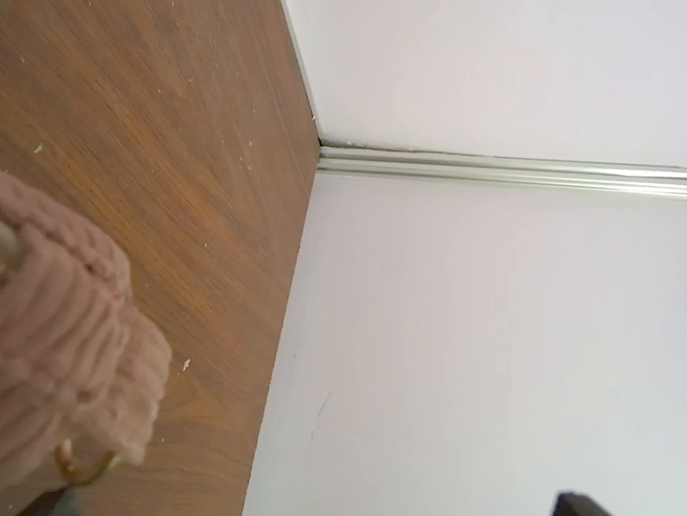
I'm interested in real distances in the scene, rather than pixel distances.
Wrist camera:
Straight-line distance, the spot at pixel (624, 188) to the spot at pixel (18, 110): 711 millimetres.
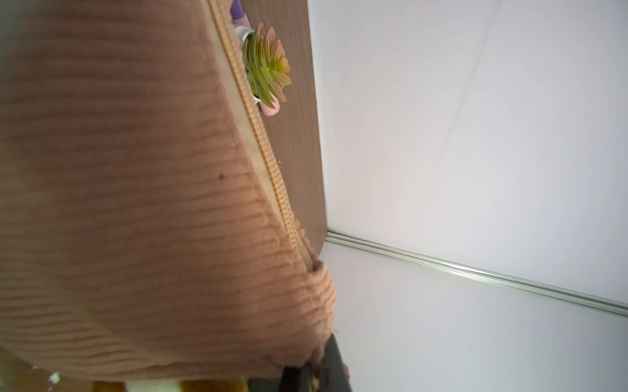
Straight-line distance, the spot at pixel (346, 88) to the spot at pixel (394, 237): 478 millimetres.
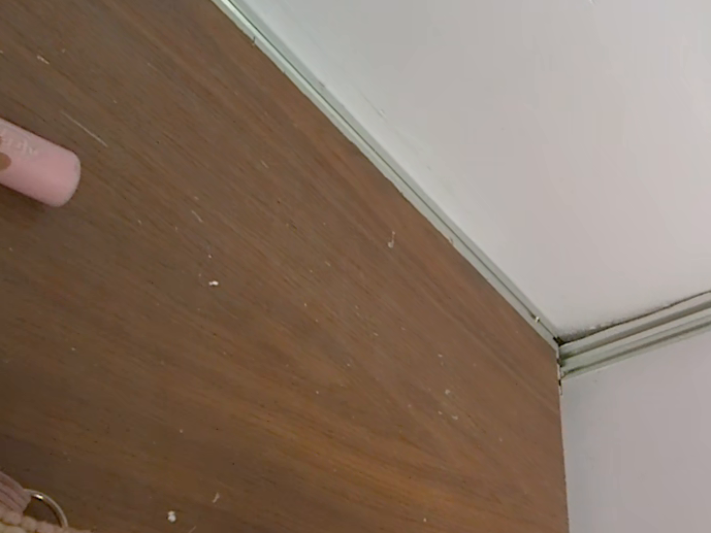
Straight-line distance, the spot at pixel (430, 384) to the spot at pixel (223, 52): 277 millimetres.
